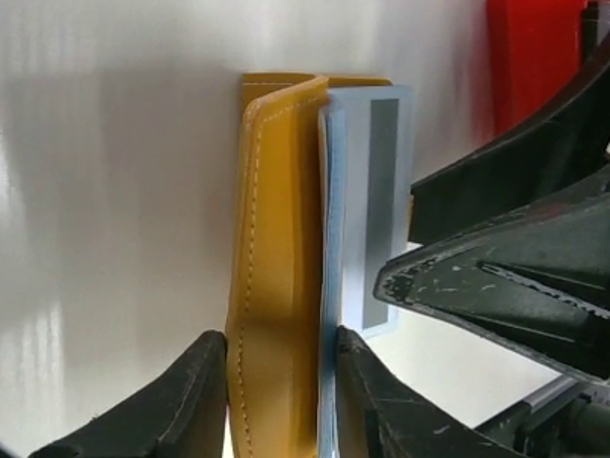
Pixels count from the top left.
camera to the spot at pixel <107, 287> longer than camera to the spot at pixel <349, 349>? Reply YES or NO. YES.
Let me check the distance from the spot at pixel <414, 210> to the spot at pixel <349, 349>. ~12.4 centimetres.
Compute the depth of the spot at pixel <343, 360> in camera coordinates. ~12.0 centimetres.
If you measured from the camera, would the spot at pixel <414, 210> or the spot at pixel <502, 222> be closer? The spot at pixel <502, 222>.
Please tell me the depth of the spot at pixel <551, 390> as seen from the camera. ~46.8 centimetres.
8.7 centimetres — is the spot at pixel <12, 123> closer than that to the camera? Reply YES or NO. NO.
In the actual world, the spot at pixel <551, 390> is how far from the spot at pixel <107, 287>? ~41.2 centimetres.
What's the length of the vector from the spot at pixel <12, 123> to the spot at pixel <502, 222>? ~13.6 centimetres.
